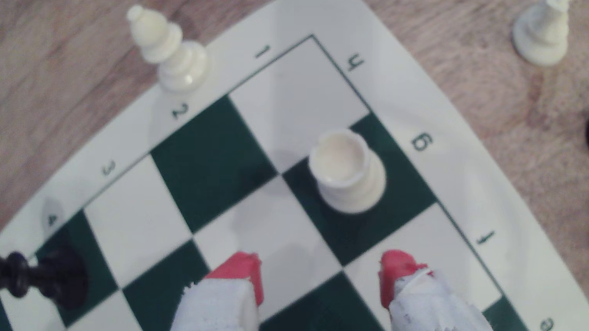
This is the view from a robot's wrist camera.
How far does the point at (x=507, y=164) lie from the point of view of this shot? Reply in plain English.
Approximately 146mm.

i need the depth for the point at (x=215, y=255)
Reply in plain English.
It's 158mm away.

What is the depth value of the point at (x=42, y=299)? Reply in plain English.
Depth: 170mm.

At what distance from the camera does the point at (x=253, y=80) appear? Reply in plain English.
It's about 172mm away.

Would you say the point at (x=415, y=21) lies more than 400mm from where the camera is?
No

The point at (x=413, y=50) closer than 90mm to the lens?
No

